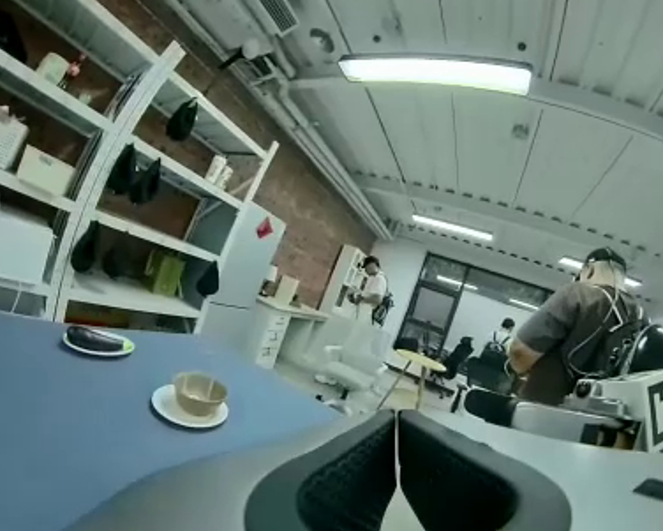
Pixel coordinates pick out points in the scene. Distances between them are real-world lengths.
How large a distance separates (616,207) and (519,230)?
1.61m

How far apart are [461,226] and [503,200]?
0.68 m

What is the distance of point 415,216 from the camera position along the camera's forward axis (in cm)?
368.3

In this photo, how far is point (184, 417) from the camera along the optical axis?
0.44 m

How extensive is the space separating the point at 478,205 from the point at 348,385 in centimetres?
263.8

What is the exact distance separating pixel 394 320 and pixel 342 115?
11.476 feet

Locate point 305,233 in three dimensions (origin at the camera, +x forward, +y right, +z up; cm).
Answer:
(367.2, -35.1, 43.2)

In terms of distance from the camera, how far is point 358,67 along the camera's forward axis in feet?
5.00

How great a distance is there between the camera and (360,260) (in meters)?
4.72

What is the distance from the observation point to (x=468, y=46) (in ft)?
4.28

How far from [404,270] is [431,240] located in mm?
789

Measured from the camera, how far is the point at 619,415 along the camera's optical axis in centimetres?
11.2

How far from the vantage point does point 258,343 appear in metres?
2.67

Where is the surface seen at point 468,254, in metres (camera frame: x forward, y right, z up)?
(4.529, 2.527, 0.222)

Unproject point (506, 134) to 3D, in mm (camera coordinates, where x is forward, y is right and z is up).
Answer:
(1844, 1445, 1162)

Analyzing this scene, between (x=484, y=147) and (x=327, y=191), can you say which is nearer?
(x=484, y=147)

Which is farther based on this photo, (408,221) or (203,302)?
(408,221)

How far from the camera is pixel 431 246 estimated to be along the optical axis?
4.84 meters

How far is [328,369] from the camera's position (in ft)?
7.67

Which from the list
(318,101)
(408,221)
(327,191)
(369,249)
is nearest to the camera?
(318,101)

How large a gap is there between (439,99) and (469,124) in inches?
14.00

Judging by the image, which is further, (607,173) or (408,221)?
(408,221)

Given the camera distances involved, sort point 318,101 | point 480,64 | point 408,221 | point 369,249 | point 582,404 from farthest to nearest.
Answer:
point 369,249
point 408,221
point 318,101
point 480,64
point 582,404
